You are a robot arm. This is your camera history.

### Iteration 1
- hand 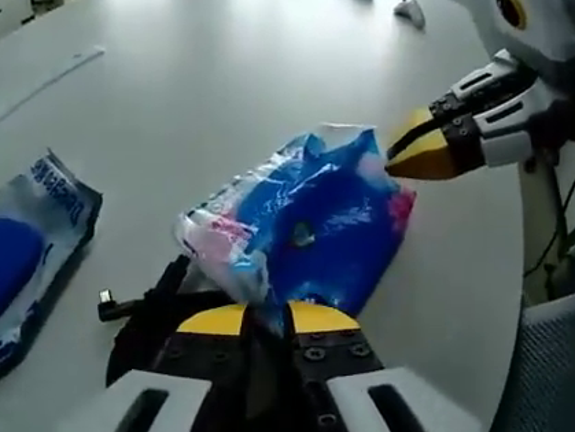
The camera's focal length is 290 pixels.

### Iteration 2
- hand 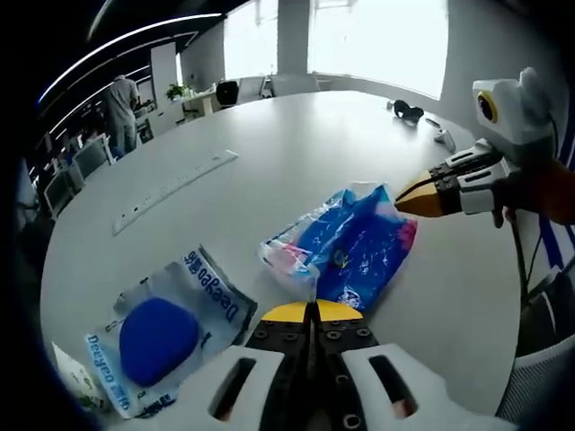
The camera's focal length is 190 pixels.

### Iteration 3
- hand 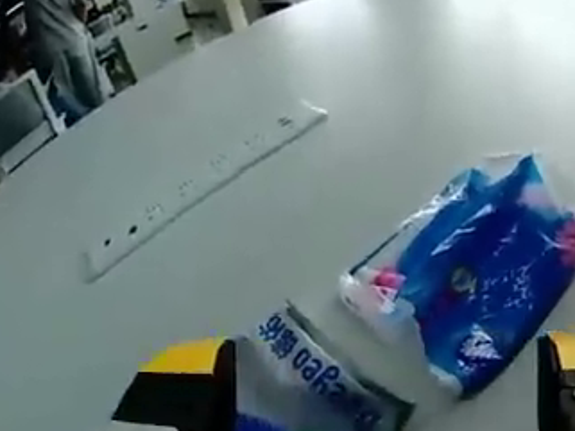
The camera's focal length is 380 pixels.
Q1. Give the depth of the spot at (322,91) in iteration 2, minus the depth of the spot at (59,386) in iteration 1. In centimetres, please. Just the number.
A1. 181.1

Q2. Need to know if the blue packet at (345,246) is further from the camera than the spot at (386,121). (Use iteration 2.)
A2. no

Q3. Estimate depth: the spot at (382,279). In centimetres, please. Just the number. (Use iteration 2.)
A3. 14.1

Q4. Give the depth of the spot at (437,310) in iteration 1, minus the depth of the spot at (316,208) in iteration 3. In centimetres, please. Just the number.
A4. -12.5

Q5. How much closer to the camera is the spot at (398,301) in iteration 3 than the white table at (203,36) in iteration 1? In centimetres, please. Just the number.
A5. 18.1

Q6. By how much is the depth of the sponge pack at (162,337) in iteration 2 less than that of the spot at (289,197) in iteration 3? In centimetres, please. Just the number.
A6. 20.5

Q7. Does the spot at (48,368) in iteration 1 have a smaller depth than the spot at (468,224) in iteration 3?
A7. yes

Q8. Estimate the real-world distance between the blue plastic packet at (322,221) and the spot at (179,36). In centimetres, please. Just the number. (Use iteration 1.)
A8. 36.5

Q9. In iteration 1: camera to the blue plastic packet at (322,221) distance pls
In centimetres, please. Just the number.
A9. 15.9

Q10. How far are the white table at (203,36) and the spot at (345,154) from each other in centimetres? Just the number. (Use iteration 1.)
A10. 31.8

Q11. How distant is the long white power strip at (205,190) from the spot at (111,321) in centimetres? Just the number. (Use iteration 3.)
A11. 15.3

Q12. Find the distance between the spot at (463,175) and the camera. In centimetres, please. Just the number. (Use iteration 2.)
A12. 11.7

